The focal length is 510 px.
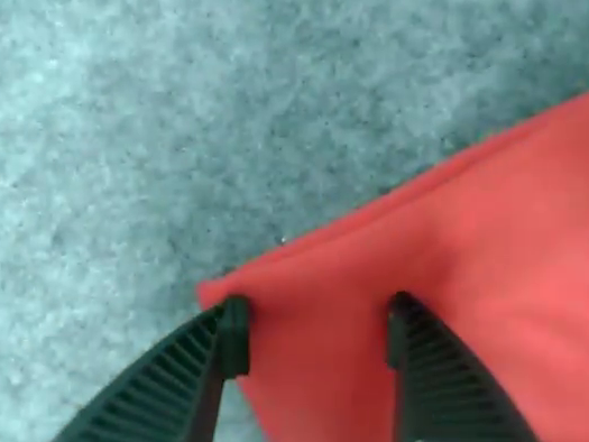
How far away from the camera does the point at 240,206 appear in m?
0.126

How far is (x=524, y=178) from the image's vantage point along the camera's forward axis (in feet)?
0.386

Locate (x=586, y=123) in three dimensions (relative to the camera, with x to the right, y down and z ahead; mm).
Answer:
(65, -22, 116)

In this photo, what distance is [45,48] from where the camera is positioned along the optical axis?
4.82 inches

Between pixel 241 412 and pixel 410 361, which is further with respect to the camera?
pixel 241 412

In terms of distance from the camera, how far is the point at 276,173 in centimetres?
12.5

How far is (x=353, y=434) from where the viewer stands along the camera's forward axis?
4.84 inches

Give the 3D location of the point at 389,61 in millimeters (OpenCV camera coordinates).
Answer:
(23, -38, 123)

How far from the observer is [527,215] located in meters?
0.118

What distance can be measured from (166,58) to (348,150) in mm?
49

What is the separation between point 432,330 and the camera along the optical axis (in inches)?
4.19

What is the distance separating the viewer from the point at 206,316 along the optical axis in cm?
11.2

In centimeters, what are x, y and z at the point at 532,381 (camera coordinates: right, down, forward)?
(5.6, 3.8, 12.1)

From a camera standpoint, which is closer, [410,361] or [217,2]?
[410,361]

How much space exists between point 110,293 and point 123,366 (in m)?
0.019

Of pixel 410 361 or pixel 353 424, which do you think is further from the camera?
pixel 353 424

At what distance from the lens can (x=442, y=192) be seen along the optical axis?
11.7cm

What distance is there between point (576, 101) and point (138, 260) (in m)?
0.109

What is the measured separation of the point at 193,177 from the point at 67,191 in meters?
0.032

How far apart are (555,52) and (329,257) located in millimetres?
73

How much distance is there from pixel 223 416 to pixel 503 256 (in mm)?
80
